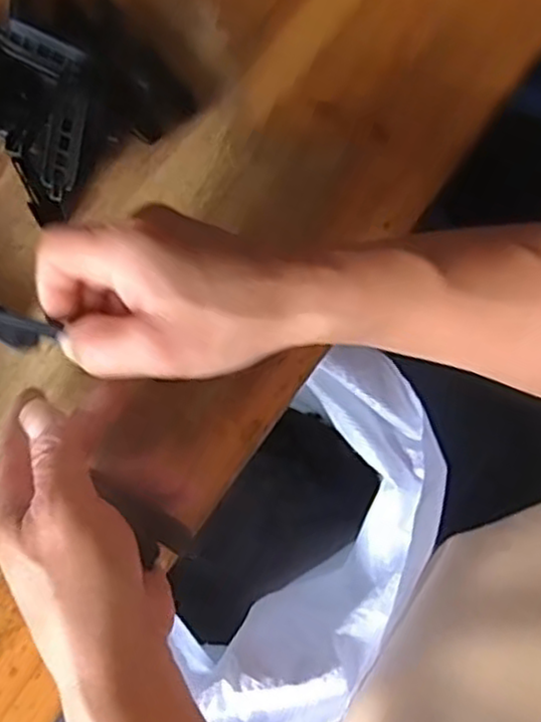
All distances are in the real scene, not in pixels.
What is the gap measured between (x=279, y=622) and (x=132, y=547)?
250mm

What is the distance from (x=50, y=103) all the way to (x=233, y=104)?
0.11 metres

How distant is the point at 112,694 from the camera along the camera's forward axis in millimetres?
273

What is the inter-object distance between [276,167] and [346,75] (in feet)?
0.26

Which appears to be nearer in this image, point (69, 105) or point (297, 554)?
point (69, 105)

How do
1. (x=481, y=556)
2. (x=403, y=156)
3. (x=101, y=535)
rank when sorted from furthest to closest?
(x=403, y=156) → (x=481, y=556) → (x=101, y=535)

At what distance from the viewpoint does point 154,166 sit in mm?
438

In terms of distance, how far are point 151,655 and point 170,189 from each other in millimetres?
263

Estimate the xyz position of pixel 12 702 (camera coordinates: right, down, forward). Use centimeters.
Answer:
(-12.7, 16.8, 34.2)

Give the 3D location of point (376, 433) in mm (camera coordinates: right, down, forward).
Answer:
(70, 49, 496)

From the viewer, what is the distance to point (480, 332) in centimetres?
34.5

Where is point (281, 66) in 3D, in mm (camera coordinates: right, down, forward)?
(6, -184, 479)

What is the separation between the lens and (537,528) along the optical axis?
36.8cm

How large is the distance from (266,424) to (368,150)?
18.4 centimetres

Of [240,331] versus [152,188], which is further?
[152,188]

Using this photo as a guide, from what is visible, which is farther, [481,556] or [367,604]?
[367,604]

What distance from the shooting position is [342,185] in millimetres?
447

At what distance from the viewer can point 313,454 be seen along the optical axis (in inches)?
27.46

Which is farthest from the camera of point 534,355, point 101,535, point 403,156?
point 403,156

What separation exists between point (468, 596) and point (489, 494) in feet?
0.72

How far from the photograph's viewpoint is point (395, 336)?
338 millimetres

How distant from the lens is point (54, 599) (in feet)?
0.91

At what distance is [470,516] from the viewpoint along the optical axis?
57.9 cm
